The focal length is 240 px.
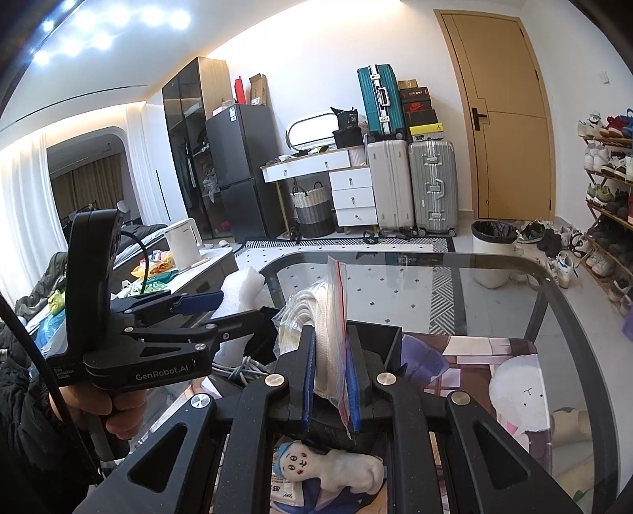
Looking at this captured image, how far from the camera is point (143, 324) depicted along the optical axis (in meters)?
0.160

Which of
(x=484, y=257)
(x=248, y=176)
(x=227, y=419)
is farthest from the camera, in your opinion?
(x=248, y=176)

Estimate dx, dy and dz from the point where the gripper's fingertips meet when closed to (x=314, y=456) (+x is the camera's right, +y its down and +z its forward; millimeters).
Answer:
(-13, 112, 28)

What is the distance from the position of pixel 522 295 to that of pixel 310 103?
2.450m

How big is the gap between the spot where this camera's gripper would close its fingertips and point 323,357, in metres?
0.016

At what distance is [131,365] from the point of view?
0.299 feet

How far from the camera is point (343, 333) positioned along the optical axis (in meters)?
0.115

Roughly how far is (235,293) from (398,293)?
1.016ft

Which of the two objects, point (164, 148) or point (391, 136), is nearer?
point (391, 136)

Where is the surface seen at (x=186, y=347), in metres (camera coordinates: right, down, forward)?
(-0.083, 0.043, 0.120)

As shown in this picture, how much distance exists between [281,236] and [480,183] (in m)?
2.035

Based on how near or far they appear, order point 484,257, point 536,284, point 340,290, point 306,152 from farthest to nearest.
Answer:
point 306,152 > point 484,257 > point 536,284 > point 340,290

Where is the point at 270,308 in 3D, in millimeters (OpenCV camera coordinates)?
(-74, 44, 300)

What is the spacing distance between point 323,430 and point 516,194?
250.7 cm

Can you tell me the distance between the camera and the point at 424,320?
352 mm

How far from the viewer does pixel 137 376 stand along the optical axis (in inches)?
3.68

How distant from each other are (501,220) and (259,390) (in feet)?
8.294

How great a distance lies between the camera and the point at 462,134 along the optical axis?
5.427ft

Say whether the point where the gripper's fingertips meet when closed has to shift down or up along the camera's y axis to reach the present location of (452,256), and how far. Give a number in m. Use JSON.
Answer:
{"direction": "up", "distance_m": 0.078}

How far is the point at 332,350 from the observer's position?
11.4 centimetres

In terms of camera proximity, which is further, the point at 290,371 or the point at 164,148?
the point at 164,148

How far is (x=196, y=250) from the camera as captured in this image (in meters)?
1.093

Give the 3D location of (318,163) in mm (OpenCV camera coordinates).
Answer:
(-83, -902, 1844)

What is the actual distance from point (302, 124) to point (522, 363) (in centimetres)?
249.2

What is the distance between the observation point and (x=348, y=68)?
1669 mm

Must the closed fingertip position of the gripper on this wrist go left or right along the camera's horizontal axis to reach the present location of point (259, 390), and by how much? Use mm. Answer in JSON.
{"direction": "left", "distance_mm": 25}

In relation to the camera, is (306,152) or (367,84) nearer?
(367,84)
